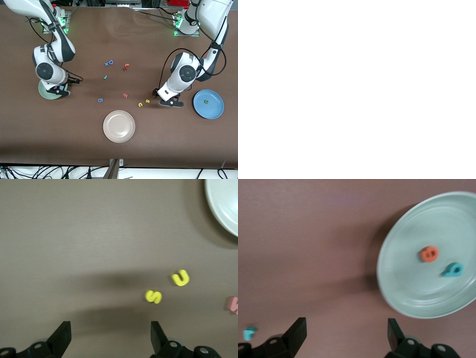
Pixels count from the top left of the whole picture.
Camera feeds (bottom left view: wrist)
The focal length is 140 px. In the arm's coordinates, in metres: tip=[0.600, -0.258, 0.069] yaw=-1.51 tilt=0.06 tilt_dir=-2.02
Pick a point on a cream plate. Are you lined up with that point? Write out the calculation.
Cream plate: at (227, 201)
Going straight down, the gripper lands at: (111, 301)
Gap right in the picture: about 0.188 m
Gap up in the picture: about 0.160 m
Picture right, in the arm's axes = (cos(yaw), sin(yaw)) = (cos(-1.51), sin(-1.51)) = (0.061, -0.998)
Picture up, in the arm's axes = (-sin(yaw), cos(yaw)) = (0.998, 0.061)
Move = gap right * picture right + gap up * picture up = 0.188 * (0.061, -0.998) + 0.160 * (0.998, 0.061) = (0.171, -0.178) m
New position = tip + move = (0.600, -0.258) + (0.171, -0.178) = (0.771, -0.436) m
Distance to move = sqrt(0.171^2 + (-0.178)^2) = 0.247 m
Lined up (within 0.02 m)? 0.247 >= 0.02, so no
